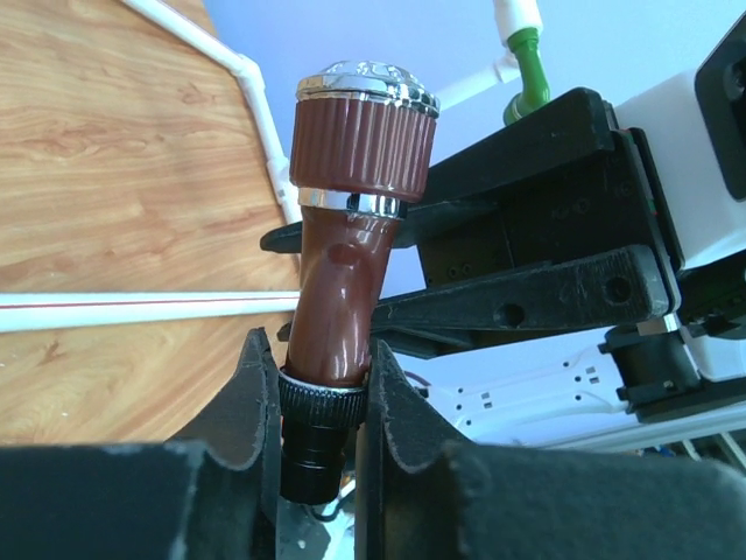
### tcp to the dark brown plastic faucet along the approach axis, how far
[mm]
24 millimetres

